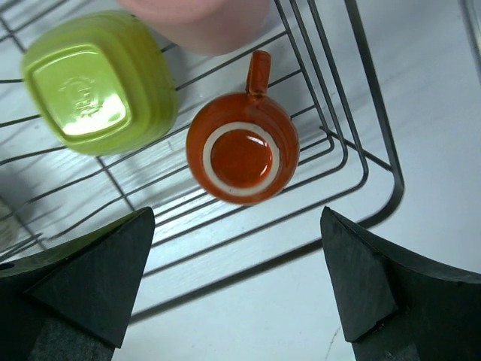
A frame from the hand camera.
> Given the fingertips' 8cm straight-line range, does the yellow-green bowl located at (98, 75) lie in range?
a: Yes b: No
b
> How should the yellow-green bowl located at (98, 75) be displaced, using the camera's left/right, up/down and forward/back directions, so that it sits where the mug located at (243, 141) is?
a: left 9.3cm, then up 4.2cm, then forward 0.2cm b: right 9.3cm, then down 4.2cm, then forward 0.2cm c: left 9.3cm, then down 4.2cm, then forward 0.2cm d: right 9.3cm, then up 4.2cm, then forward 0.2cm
b
